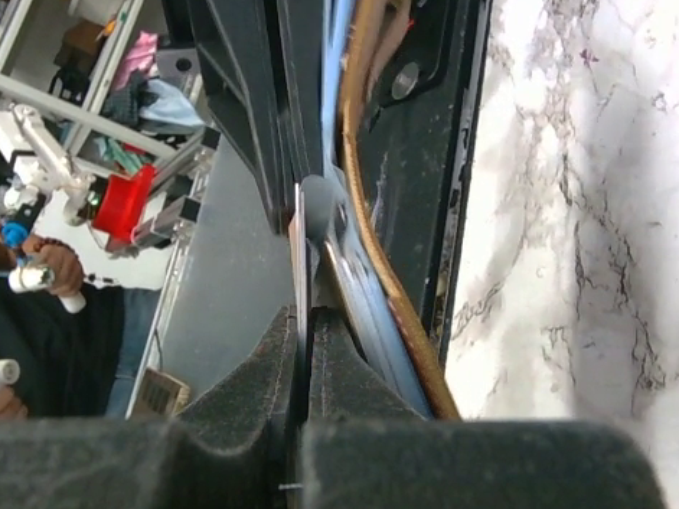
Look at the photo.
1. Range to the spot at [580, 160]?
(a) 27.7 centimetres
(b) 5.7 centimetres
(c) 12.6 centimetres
a
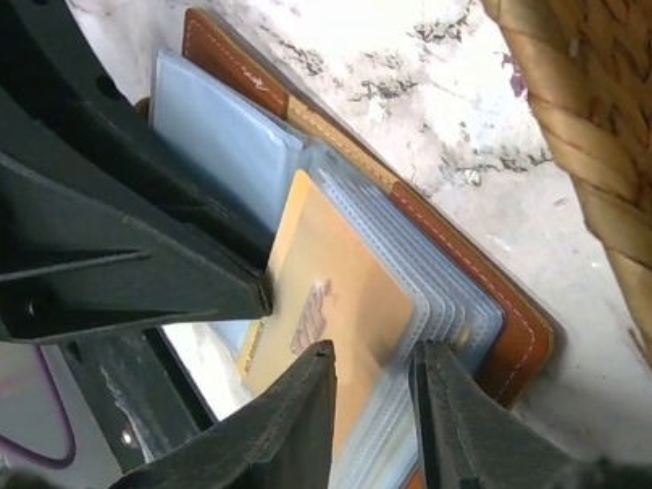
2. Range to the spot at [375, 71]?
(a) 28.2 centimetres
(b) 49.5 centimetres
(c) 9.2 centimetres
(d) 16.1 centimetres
d
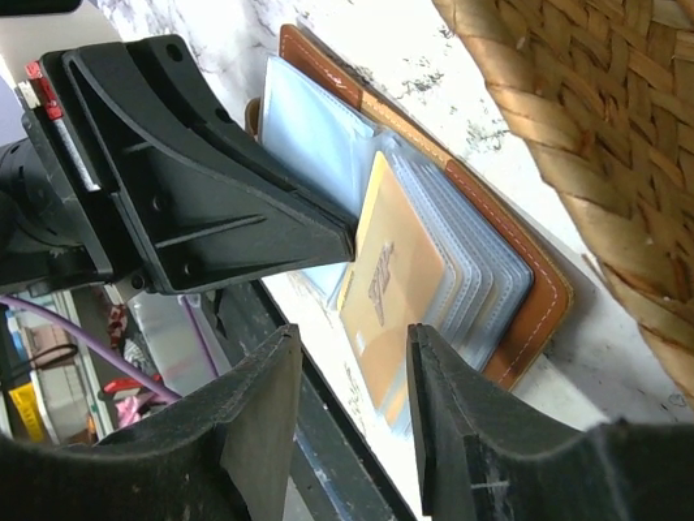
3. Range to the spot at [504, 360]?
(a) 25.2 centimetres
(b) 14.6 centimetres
b
